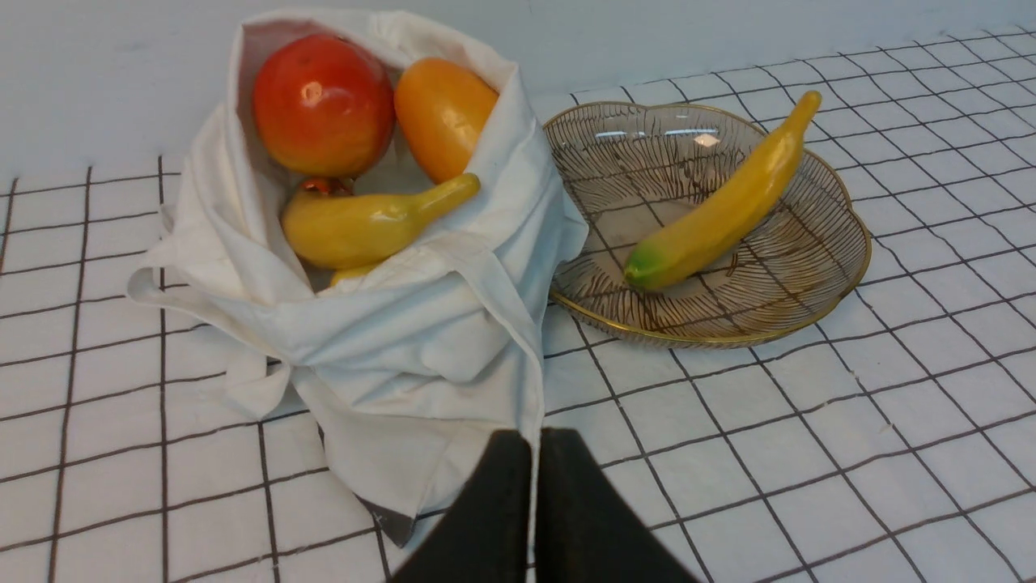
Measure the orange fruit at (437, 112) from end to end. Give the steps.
Actual size ≈ 5.5 cm
Opposite edges: (416, 159), (459, 65)
Size in the image = √((459 − 416)² + (159 − 65)²) = 103 px
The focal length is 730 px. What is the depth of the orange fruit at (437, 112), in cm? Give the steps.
Depth = focal length × actual size ÷ size in the image = 730 × 5.5 ÷ 103 = 39.0 cm
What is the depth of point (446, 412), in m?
0.38
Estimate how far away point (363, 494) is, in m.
0.34
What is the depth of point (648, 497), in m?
0.37
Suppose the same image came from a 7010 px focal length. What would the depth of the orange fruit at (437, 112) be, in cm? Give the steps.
Depth = focal length × actual size ÷ size in the image = 7010 × 5.5 ÷ 103 = 374.3 cm
